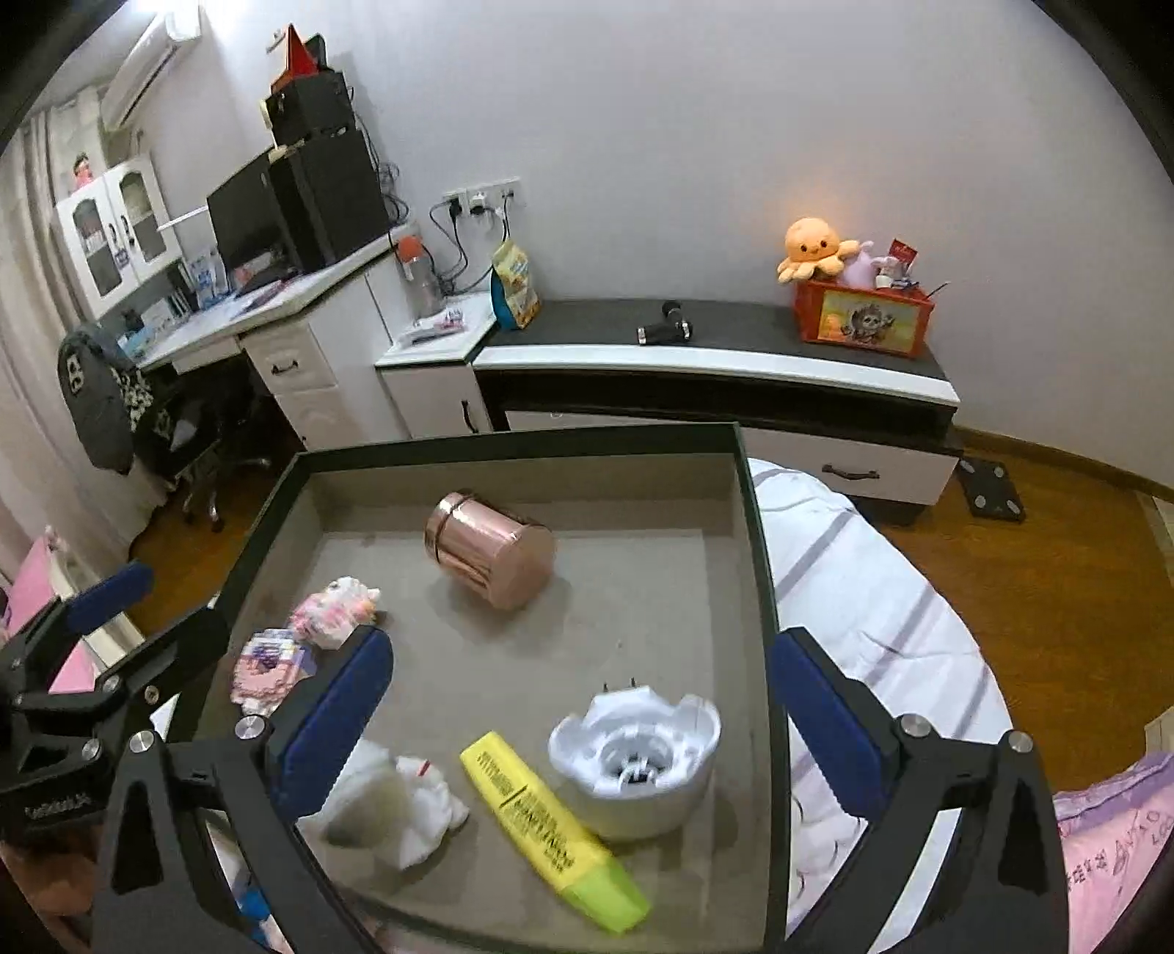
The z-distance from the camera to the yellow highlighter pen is 14 cm.
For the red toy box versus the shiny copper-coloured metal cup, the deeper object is the red toy box.
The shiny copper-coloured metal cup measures 4 cm across.
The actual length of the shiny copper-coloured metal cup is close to 7 cm.
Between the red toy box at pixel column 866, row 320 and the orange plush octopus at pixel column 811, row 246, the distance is 21 cm.
